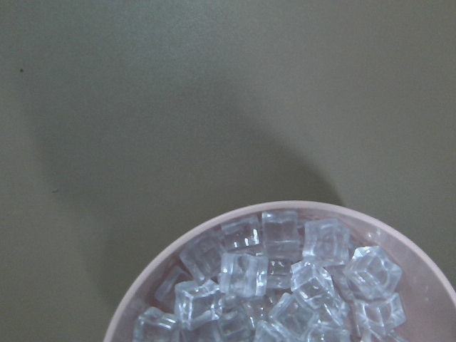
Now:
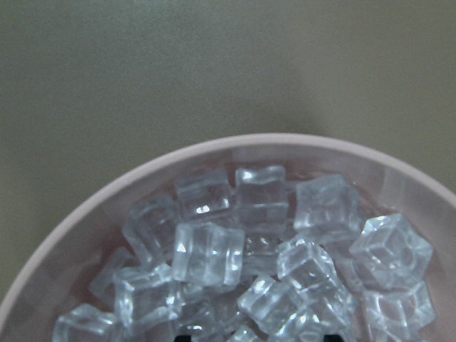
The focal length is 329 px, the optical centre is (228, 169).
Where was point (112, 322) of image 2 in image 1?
[174, 321]
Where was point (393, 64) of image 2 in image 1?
[381, 119]
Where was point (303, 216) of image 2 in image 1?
[309, 247]
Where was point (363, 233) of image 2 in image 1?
[353, 258]
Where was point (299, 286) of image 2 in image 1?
[306, 296]
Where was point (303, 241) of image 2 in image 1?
[309, 263]
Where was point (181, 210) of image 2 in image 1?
[222, 240]
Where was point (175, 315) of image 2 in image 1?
[217, 317]
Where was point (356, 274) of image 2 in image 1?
[348, 287]
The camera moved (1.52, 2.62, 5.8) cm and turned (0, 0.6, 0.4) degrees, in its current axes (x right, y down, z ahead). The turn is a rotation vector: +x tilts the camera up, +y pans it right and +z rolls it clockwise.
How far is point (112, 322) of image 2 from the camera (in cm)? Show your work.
Match in image 1: (174, 321)
Lens distortion: small
Corrected for the turn = (174, 321) rotated by (0, -0.6, -0.4) degrees = (172, 322)
Shift in x = 172 - 112 = 60 px
Pixels from centre = 172 - 228 = -56 px
Depth = (focal length × move right - pixels from centre × move ahead) / shift = (329 × 1.52 - (-56) × 5.8) / 60 = (500.08 - (-324.8)) / 60 = 824.88 / 60 = 13.7 cm
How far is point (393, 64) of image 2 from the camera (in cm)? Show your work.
Match in image 1: (381, 119)
Lens distortion: small
Corrected for the turn = (381, 119) rotated by (0, -0.6, -0.4) degrees = (376, 118)
Shift in y = 118 - 64 = 54 px
Pixels from centre = 118 - 169 = -51 px
Depth = (focal length × move down - pixels from centre × move ahead) / shift = (329 × 2.62 - (-51) × 5.8) / 54 = (861.98 - (-295.8)) / 54 = 1157.78 / 54 = 21.4 cm
